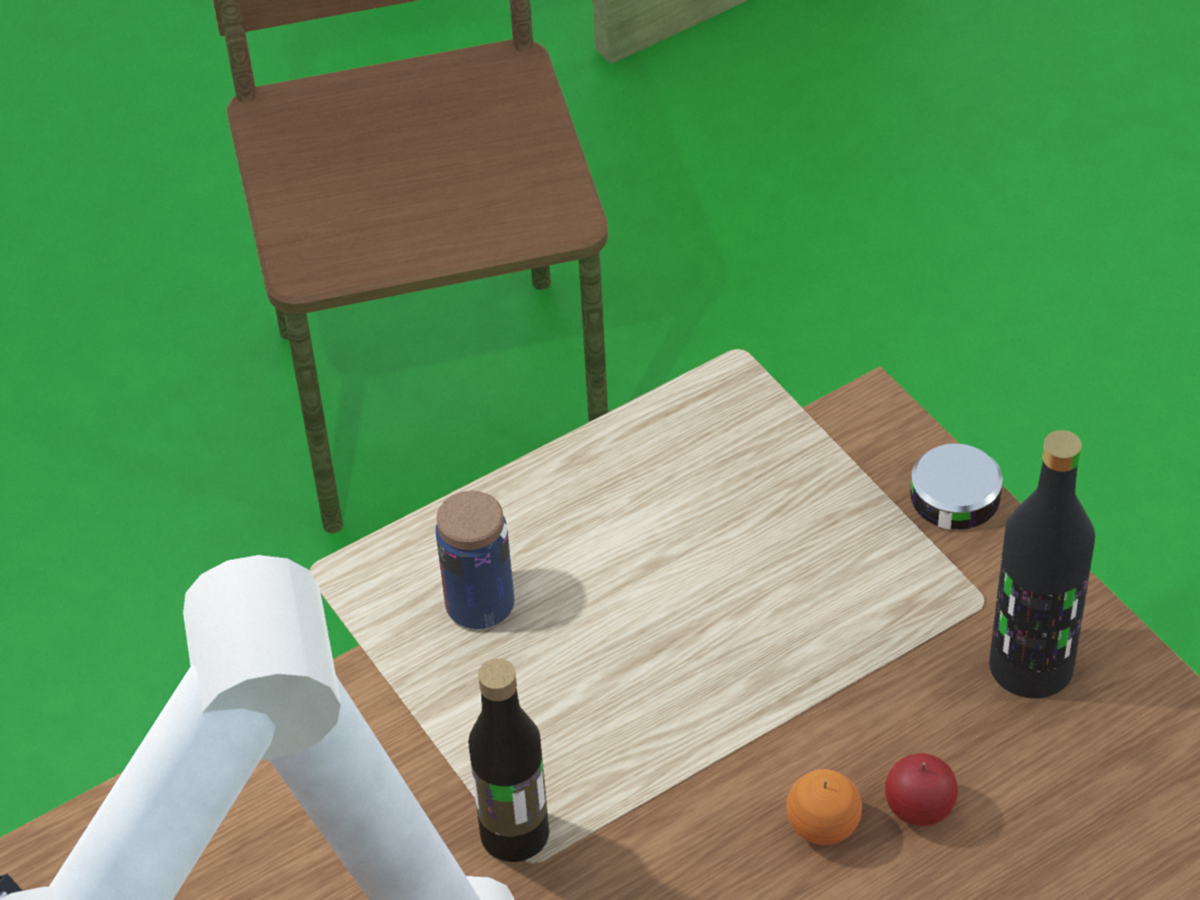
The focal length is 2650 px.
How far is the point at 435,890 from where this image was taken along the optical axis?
1898 millimetres

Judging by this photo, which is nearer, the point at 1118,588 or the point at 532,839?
the point at 532,839

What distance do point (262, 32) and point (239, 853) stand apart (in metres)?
2.315

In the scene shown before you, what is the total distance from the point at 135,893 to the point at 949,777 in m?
0.861

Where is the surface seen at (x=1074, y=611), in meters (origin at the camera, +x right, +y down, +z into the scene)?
(0.409, 0.139, 2.284)

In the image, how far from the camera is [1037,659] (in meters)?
2.322

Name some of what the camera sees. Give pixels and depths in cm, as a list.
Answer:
- jar (474, 560): 235.5 cm

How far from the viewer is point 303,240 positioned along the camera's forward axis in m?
3.362

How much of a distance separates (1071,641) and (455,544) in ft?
1.795

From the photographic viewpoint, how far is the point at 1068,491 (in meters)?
2.189

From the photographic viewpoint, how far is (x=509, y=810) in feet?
7.255

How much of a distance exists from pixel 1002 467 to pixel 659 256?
0.637 meters

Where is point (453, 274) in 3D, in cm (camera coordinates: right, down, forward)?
(-18.3, -22.0, 332.2)

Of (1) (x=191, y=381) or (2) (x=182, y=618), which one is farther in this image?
(1) (x=191, y=381)

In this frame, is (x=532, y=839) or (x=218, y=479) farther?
(x=218, y=479)

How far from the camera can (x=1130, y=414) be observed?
3730 mm

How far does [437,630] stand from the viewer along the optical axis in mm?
2438

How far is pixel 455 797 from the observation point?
2.320 m
